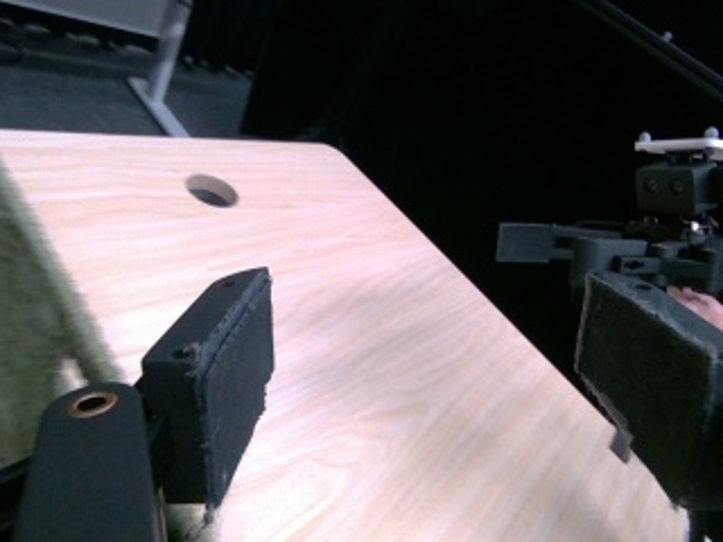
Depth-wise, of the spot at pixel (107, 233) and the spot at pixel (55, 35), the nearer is the spot at pixel (107, 233).
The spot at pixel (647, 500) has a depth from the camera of 453mm.
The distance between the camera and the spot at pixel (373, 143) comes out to 1749mm.
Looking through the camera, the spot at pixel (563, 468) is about 428mm away.
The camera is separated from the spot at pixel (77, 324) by 173mm.
